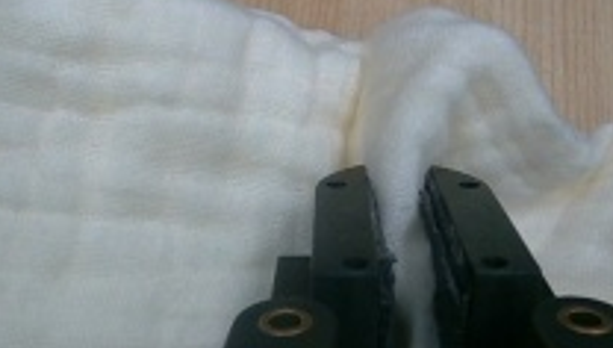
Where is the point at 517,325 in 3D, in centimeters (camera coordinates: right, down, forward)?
(2.5, 1.8, 7.3)

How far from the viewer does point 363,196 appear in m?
0.09

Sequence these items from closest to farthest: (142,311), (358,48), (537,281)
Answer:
1. (537,281)
2. (142,311)
3. (358,48)

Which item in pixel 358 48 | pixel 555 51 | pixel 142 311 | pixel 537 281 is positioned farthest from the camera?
pixel 555 51

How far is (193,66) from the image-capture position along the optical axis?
0.10m

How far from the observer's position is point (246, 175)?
10.0 cm

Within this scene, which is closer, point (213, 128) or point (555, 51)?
point (213, 128)

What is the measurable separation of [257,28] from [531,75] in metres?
0.05

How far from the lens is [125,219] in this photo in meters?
0.10

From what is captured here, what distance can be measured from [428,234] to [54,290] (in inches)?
2.12

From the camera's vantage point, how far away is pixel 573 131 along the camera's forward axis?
11.0cm

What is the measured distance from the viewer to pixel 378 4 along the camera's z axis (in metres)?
0.13

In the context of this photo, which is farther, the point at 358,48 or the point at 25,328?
the point at 358,48

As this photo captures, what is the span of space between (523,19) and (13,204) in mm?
105

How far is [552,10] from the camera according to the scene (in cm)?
13.9

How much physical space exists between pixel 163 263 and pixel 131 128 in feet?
0.07

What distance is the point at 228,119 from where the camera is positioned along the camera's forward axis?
4.00 inches

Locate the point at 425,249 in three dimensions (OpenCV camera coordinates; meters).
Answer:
(0.018, 0.011, 0.094)

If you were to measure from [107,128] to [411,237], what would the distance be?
49mm

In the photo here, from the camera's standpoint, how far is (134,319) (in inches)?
3.58

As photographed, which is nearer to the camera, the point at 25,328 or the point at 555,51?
the point at 25,328

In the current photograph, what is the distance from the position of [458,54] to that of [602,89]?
0.05 m

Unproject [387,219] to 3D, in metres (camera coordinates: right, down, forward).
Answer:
(0.012, 0.007, 0.097)
